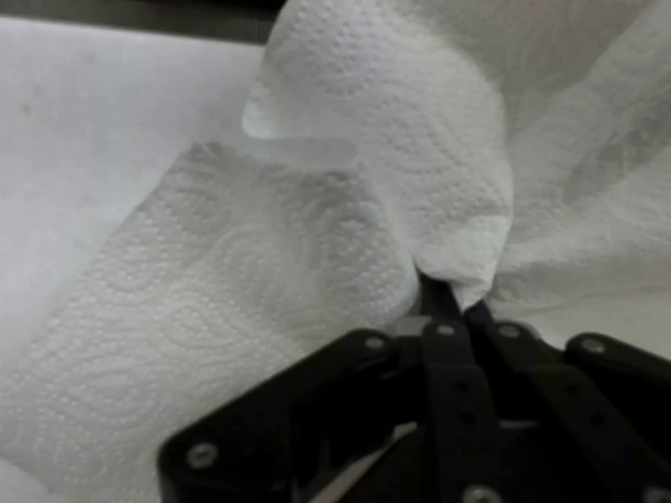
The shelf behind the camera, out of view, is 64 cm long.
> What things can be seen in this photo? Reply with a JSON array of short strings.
["black gripper", "white embossed paper", "screws", "white surface"]
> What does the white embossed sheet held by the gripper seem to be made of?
It seems to be made of soft paper, like a paper towel.
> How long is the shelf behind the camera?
64 cm
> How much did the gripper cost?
The photo doesn't show what the gripper cost, so I can't tell.
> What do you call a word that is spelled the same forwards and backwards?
It is called a palindrome.
> How much distance separates the camera from the tissue at [186, 300]? Round it.
Approx. 15 cm
